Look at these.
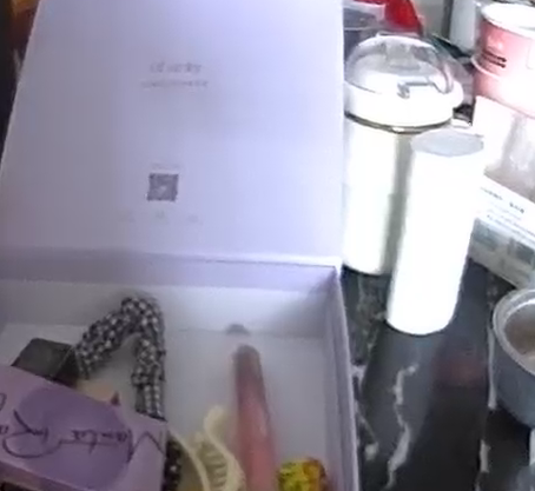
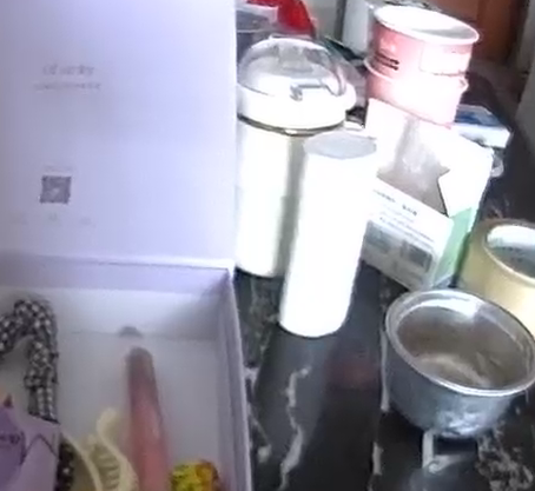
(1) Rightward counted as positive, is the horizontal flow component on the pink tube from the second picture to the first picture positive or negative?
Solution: Positive.
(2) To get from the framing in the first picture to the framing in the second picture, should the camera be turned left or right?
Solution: Right.
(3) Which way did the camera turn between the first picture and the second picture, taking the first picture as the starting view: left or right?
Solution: Right.
